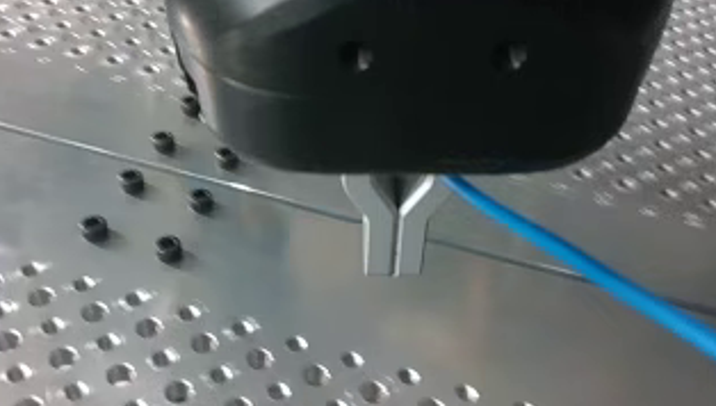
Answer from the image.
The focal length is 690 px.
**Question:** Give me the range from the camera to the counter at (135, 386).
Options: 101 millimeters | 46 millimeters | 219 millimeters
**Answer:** 219 millimeters

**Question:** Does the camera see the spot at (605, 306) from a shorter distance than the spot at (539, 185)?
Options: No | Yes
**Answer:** Yes

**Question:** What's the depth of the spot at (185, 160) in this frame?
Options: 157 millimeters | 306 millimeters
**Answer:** 306 millimeters

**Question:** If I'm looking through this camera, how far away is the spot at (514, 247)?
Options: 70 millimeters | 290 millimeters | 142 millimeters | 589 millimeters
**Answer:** 290 millimeters

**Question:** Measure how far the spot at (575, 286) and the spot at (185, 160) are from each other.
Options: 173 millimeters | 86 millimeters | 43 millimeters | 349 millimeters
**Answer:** 173 millimeters

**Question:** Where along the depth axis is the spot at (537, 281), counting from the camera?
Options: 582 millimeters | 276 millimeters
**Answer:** 276 millimeters

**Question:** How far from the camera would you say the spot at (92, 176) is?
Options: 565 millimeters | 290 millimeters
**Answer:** 290 millimeters

